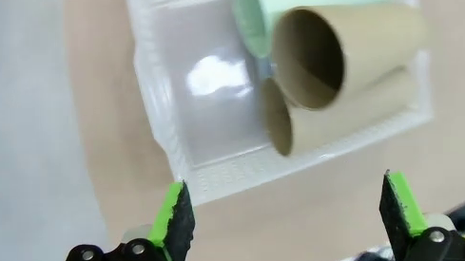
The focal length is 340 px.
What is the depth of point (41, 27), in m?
0.896
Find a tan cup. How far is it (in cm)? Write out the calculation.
Location: (376, 44)
Edge pixels: (347, 5), (351, 95)
Size in pixels = √((351 − 347)² + (95 − 5)²) = 90 px
Real size ≈ 7.7 cm
Depth = focal length × real size ÷ size in pixels = 340 × 7.7 ÷ 90 = 29.1 cm
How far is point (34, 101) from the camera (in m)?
0.896
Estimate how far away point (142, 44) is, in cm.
35.3
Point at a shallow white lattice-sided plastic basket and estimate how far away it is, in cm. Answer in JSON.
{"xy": [194, 67], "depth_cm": 37.4}
